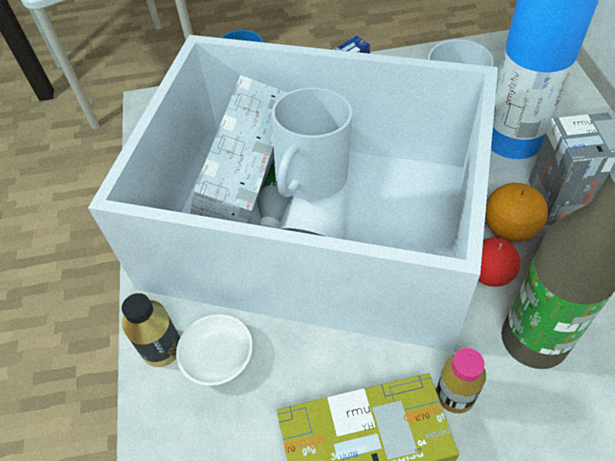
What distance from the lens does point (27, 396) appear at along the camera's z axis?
135.0 cm

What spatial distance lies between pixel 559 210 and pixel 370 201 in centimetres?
24.4

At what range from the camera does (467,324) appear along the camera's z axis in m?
0.689

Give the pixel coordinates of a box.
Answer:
(573, 162)

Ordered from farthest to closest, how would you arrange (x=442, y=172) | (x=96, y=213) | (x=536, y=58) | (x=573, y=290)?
(x=442, y=172) > (x=536, y=58) > (x=96, y=213) > (x=573, y=290)

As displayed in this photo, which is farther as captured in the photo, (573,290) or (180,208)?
(180,208)

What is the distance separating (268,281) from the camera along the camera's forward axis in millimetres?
640

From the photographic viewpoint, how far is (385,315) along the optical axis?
638 millimetres

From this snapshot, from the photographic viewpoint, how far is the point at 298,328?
698 millimetres

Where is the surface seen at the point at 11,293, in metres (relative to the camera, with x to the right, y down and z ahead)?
(-0.775, 0.166, 1.520)

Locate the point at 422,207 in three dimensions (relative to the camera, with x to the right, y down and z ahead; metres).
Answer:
(0.157, -0.032, 0.792)

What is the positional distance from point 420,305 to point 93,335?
1069 millimetres

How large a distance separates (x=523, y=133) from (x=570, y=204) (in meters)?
0.124

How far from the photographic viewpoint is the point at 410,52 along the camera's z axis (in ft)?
3.259

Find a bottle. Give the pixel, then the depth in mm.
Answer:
(461, 380), 573 mm

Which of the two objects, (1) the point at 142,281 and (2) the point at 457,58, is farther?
(2) the point at 457,58

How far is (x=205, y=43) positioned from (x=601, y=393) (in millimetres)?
635

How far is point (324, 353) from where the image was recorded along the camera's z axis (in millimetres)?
678

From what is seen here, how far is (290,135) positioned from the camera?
610mm
